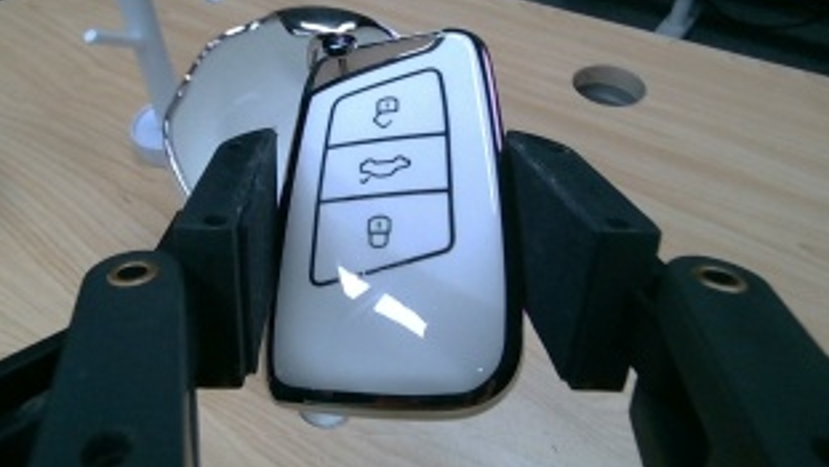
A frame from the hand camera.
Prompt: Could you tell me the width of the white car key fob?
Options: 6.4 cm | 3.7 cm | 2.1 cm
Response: 3.7 cm

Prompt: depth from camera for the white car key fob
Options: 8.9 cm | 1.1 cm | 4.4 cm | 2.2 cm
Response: 8.9 cm

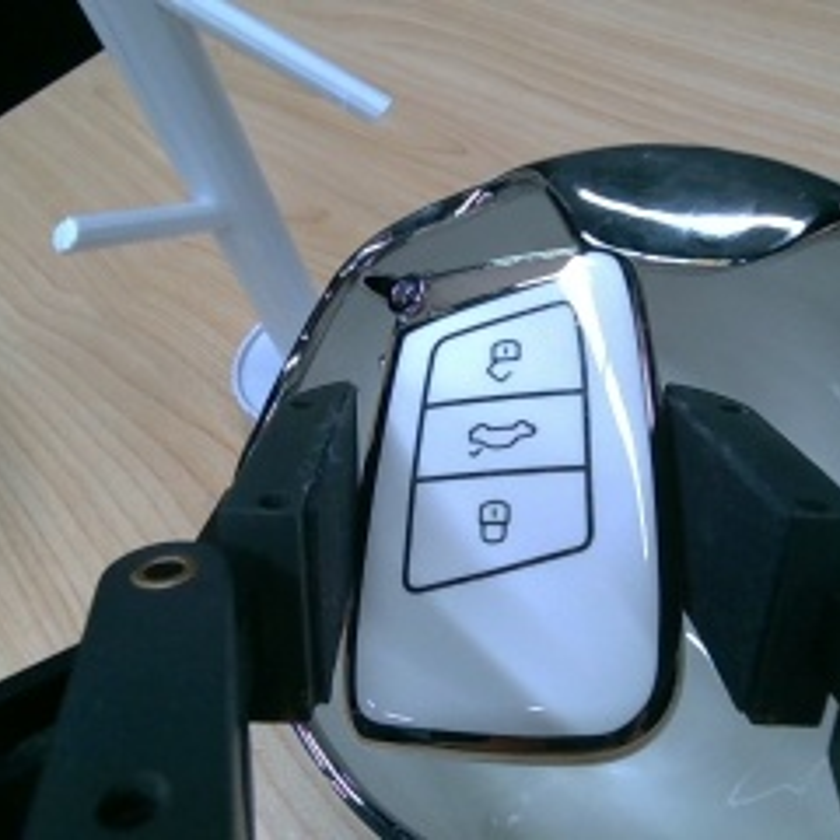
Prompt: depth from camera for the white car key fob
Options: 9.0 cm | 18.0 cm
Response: 9.0 cm

